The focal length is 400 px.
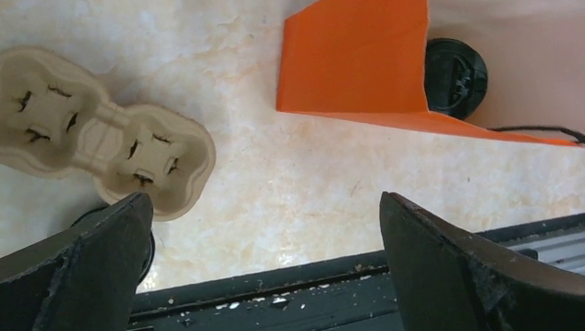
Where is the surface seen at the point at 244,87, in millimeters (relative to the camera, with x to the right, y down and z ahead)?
(-58, -93, 470)

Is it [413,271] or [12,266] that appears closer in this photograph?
[12,266]

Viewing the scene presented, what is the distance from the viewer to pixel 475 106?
0.423m

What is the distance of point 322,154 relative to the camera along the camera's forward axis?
1.715 ft

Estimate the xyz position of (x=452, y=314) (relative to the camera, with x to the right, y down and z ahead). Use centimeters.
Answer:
(3.6, 3.4, 9.6)

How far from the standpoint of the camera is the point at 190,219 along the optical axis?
46.9cm

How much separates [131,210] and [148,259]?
0.334 metres

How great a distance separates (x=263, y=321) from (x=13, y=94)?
38.7 centimetres

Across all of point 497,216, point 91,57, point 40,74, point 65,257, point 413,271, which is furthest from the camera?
point 497,216

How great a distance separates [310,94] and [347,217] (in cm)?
21.9

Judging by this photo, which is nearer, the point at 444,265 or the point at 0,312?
the point at 0,312

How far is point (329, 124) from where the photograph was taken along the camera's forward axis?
0.521m

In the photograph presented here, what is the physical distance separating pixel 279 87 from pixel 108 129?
0.205 meters

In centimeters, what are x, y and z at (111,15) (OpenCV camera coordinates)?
(-19.2, -15.9, 40.2)

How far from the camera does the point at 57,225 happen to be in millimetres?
412

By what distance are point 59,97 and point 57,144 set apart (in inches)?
1.80

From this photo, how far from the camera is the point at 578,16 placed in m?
0.353

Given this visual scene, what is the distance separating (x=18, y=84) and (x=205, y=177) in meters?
0.191

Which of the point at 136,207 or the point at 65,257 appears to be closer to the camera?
the point at 65,257

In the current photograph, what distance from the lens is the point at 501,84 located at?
0.431m

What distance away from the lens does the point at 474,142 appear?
61.7cm

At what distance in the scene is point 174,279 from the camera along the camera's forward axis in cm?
47.3

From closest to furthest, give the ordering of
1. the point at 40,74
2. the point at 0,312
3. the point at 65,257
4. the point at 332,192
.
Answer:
the point at 0,312, the point at 65,257, the point at 40,74, the point at 332,192
